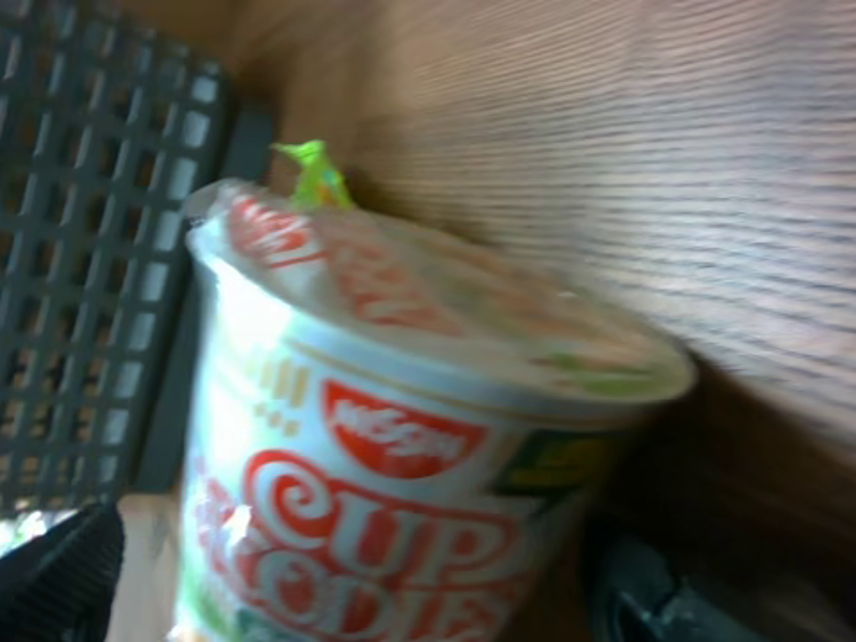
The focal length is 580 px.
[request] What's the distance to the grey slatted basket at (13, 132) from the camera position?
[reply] 329 mm
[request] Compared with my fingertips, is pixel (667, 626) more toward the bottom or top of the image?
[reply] bottom
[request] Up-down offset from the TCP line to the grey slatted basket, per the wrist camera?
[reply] 32 mm up
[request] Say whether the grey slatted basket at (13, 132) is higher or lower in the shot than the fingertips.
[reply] higher
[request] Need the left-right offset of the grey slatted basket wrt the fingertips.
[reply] 195 mm to the left
